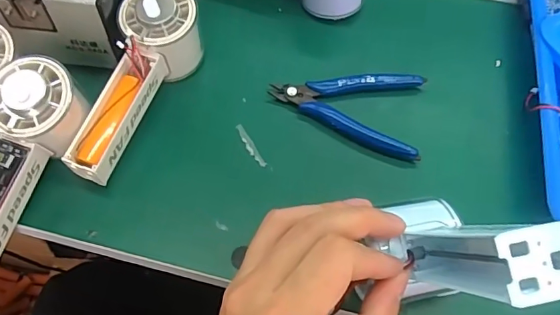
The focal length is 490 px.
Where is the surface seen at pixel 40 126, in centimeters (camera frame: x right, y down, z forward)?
(-15.3, -1.9, 29.9)

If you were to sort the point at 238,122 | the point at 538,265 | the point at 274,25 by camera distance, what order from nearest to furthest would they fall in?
the point at 538,265 < the point at 238,122 < the point at 274,25

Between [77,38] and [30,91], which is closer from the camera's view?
[30,91]

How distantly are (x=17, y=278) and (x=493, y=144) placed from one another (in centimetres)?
94.5

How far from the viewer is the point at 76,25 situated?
0.337 metres

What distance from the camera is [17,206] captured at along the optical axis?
311 millimetres

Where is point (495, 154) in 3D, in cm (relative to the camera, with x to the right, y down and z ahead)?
(16.4, -0.2, 38.3)

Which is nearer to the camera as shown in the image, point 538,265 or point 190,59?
point 538,265

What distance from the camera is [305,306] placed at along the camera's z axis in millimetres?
219

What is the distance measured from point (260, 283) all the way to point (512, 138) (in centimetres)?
25.5

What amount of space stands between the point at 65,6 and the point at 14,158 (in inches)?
4.30

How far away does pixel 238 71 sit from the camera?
0.390m

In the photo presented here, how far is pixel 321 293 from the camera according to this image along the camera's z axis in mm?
223

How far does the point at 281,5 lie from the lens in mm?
432

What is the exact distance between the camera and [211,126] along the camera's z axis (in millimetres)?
366

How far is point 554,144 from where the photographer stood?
0.347 m

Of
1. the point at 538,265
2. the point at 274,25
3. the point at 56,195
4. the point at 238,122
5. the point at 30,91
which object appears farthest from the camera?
the point at 274,25

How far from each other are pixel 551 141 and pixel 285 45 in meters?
0.209

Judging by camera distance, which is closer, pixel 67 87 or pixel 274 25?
pixel 67 87

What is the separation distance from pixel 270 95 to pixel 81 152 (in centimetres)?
14.7

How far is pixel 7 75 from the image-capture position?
12.03 inches

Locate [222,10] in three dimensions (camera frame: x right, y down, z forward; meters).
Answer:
(-0.051, -0.130, 0.422)

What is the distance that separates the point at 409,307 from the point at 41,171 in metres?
0.261
